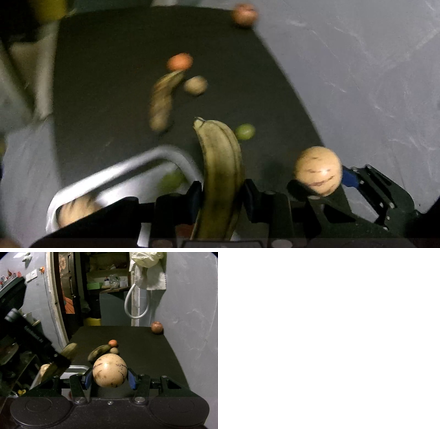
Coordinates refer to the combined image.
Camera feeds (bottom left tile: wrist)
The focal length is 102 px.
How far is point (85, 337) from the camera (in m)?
0.499
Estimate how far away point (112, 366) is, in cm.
11.9
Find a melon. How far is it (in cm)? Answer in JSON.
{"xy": [109, 370], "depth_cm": 11.7}
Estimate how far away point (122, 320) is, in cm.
122.2
